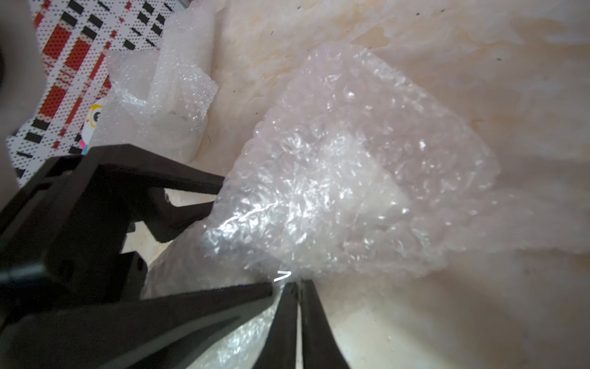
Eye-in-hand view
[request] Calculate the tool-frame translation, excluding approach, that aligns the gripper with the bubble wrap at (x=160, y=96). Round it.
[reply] Shift 20 cm to the left and 6 cm up.
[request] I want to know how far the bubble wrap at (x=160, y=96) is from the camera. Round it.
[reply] I'd estimate 30 cm.
